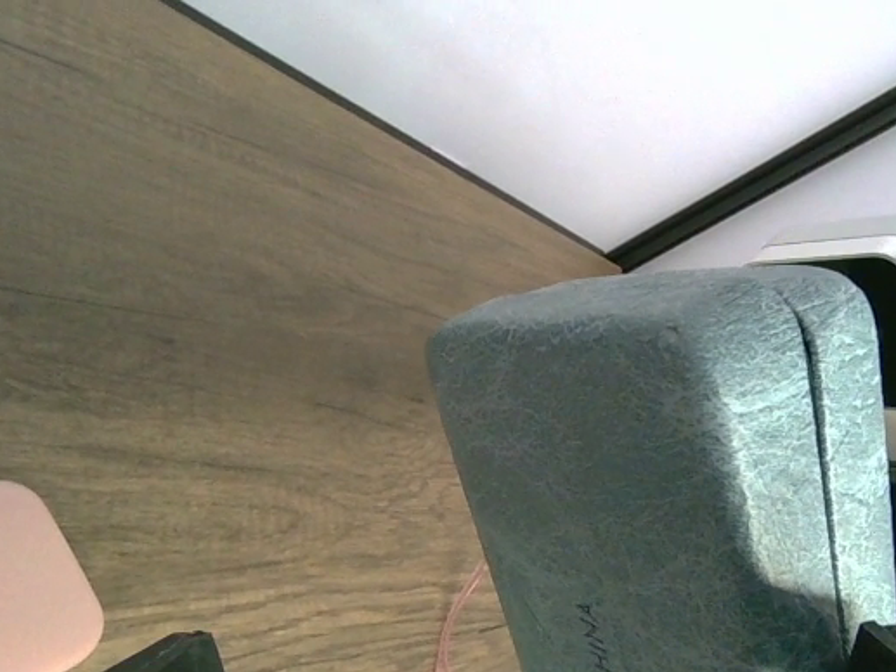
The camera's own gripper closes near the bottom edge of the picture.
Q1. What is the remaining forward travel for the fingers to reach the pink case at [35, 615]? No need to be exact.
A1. Approx. 10 centimeters.

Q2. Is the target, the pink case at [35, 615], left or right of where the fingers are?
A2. Left.

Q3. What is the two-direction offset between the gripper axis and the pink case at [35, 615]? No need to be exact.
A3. 16 centimeters left; 8 centimeters down.

